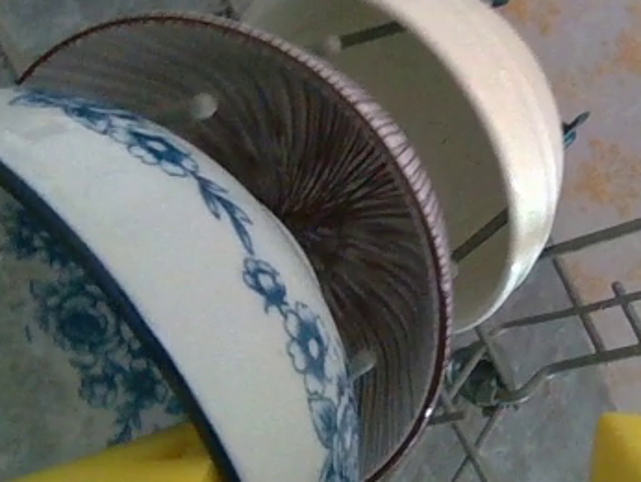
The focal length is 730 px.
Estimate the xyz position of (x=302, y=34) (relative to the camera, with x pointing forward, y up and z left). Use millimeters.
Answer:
(212, 61, 5)

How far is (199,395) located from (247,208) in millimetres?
30

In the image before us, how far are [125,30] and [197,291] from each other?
78 mm

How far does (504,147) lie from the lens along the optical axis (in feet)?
0.561

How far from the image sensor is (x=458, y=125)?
188mm

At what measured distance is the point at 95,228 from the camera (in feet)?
0.263

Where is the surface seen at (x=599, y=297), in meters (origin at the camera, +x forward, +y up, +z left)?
(0.517, -0.042, -0.205)

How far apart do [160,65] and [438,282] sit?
69 mm

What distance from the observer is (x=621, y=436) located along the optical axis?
81 millimetres

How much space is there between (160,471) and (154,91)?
0.296 ft

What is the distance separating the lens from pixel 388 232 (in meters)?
0.136

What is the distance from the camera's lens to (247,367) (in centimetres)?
8.4

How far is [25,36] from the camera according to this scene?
25.0cm

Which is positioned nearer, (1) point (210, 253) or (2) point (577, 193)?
(1) point (210, 253)

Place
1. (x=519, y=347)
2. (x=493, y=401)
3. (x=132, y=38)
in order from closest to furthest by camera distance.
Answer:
(x=132, y=38) < (x=493, y=401) < (x=519, y=347)

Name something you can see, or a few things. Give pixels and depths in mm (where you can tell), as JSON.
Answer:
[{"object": "plain cream bowl", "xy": [449, 80], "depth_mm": 187}, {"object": "brown fine-ribbed bowl", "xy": [301, 154]}]

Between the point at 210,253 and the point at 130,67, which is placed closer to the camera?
the point at 210,253

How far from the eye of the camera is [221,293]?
8.6cm
